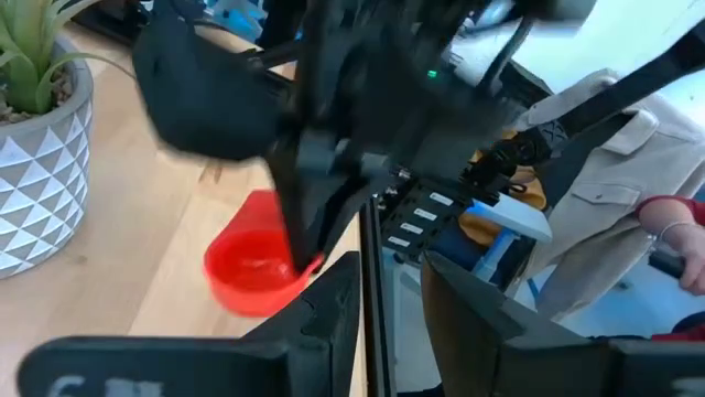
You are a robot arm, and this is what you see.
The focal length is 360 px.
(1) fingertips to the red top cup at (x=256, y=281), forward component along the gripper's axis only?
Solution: about 80 mm
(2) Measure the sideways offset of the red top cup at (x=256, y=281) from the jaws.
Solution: left: 67 mm
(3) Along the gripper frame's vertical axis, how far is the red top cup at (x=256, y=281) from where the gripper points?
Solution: down: 57 mm
